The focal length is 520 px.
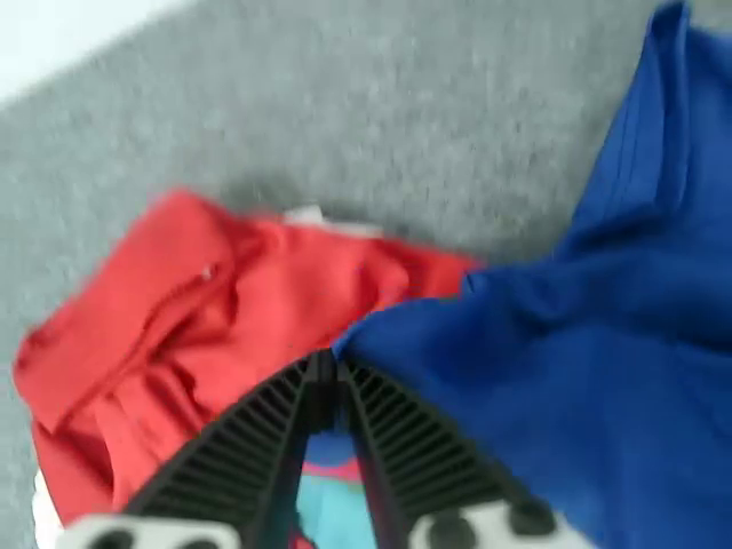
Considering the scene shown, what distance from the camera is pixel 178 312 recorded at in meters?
0.21

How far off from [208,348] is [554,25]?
232 mm

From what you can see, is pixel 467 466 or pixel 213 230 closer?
pixel 467 466

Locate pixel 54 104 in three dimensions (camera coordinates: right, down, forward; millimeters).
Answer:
(-247, -136, 412)

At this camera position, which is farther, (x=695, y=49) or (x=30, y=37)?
(x=30, y=37)

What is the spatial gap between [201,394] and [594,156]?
8.04 inches

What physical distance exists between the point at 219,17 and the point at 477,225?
245 mm

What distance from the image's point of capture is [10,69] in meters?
0.41

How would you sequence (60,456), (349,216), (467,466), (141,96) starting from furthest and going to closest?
(141,96)
(349,216)
(60,456)
(467,466)

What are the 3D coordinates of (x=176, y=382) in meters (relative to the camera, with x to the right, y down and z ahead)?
(-0.074, 0.042, 0.203)

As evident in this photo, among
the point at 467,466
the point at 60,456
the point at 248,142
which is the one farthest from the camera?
the point at 248,142

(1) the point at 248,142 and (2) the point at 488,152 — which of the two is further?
(1) the point at 248,142

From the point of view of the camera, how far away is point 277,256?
229 mm

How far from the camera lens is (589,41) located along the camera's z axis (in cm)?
25.8

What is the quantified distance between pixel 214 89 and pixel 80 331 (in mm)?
196

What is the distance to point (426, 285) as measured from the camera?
22.5cm

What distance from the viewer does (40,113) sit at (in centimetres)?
41.7

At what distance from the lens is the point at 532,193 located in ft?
0.82

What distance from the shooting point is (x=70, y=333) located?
224 mm

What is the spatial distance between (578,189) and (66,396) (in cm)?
23.8

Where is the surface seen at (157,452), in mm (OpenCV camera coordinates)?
(-76, 65, 190)

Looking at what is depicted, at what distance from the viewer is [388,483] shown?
0.09m

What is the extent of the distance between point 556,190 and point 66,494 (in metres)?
0.26
